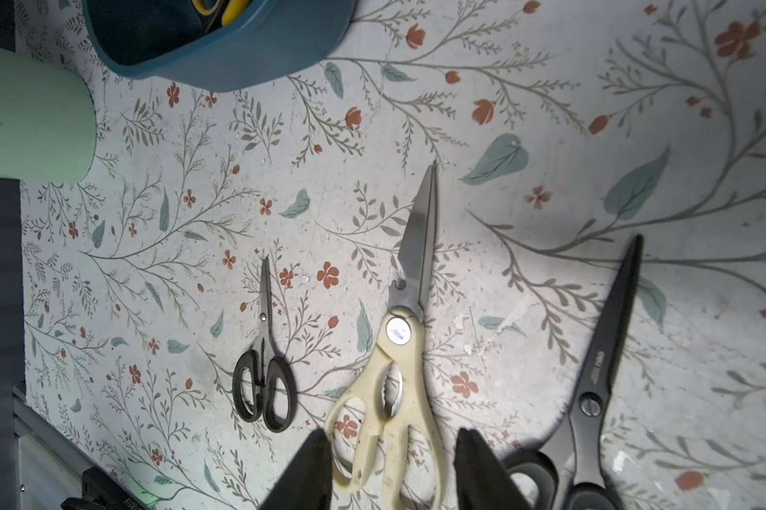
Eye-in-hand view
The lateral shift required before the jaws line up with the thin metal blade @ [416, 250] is 9 mm right.
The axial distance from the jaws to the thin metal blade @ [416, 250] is 103 mm.
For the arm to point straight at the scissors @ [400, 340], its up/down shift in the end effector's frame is 33 mm down.
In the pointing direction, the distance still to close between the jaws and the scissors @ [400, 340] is 85 mm.
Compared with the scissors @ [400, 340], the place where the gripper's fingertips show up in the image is lower.
